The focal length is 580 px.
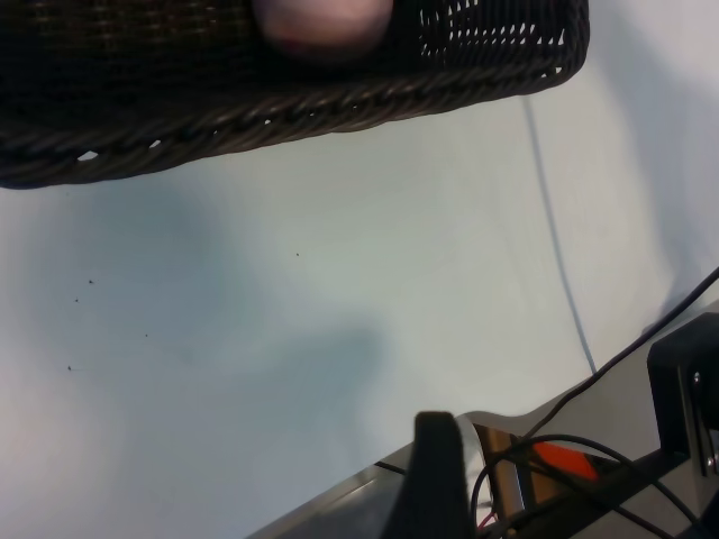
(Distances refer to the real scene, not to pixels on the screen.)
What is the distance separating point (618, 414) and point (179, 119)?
0.40 m

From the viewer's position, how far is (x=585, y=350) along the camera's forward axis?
0.42 m

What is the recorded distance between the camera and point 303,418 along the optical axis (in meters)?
0.30

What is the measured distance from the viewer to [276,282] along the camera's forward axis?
0.29 metres

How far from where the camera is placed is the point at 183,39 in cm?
25.1

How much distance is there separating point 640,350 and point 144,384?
374 millimetres

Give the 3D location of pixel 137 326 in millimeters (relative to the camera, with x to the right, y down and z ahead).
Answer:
(-101, 31, 257)

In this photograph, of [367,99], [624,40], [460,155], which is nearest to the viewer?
[367,99]

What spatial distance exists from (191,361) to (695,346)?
310 mm

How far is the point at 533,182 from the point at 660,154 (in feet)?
0.47

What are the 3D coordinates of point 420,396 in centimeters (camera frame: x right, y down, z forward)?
(3.2, 8.4, 34.5)

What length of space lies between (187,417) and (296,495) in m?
0.08

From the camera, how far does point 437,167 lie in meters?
0.34

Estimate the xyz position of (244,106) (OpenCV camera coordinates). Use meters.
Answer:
(-0.041, -0.050, 0.198)

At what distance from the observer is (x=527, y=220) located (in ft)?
1.26

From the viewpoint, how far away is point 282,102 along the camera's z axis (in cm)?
20.3

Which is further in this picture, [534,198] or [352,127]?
[534,198]

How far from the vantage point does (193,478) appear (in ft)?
0.90

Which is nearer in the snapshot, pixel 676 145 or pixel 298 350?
pixel 298 350

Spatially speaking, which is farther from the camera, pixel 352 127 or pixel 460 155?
pixel 460 155

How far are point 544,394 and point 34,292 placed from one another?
316 millimetres

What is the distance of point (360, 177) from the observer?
314mm

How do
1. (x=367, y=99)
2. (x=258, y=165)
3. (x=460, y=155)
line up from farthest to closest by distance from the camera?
(x=460, y=155) → (x=258, y=165) → (x=367, y=99)
